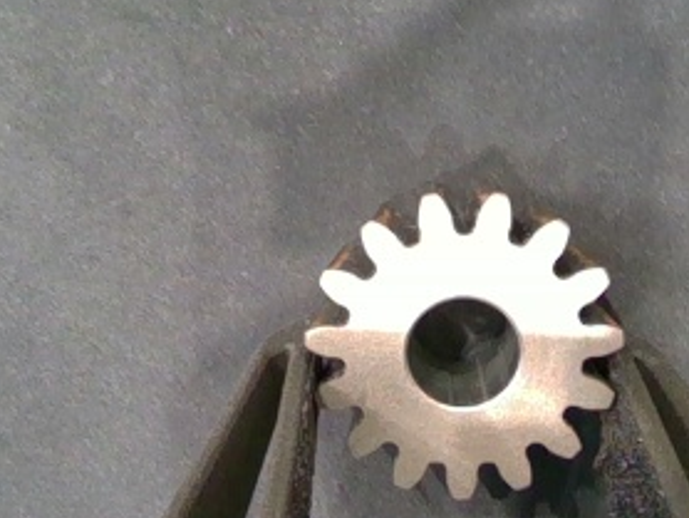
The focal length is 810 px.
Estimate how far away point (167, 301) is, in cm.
13.0
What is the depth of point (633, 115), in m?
0.12
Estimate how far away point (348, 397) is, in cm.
11.2
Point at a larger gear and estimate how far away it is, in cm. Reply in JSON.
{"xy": [462, 345], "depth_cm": 12.5}
